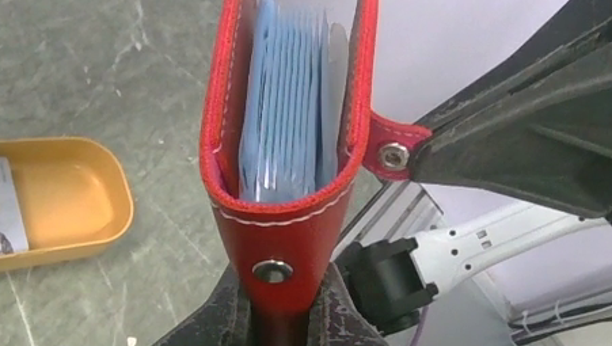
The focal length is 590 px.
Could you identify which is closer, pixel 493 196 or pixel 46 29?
pixel 46 29

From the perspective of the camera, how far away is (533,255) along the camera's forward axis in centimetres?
83.9

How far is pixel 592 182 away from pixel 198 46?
0.61 metres

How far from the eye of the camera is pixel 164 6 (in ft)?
2.39

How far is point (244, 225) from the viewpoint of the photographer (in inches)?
3.54

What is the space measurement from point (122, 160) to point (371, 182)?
1.165 feet

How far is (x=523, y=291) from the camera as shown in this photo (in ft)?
2.86

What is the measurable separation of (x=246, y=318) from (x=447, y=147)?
3.18 inches

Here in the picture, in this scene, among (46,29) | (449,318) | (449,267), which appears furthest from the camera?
(449,318)

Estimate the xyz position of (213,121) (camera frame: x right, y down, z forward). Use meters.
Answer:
(-0.015, -0.008, 0.099)

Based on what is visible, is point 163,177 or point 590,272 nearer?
point 163,177

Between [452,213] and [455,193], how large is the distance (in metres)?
0.04

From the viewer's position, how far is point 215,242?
2.012 ft

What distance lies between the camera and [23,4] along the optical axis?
0.61 metres

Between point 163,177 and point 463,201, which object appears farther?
point 463,201

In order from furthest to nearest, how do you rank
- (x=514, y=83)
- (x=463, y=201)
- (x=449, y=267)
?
(x=463, y=201)
(x=449, y=267)
(x=514, y=83)

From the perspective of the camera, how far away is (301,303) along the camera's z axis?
0.351 feet

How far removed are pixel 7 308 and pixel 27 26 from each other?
290 mm

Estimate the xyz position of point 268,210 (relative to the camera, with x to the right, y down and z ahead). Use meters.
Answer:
(-0.006, 0.006, 0.087)

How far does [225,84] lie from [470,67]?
70.1 centimetres

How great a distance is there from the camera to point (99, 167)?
0.55 metres

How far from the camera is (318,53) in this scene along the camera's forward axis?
116 millimetres

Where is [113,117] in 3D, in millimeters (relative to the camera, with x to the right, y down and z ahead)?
(-198, -57, 609)
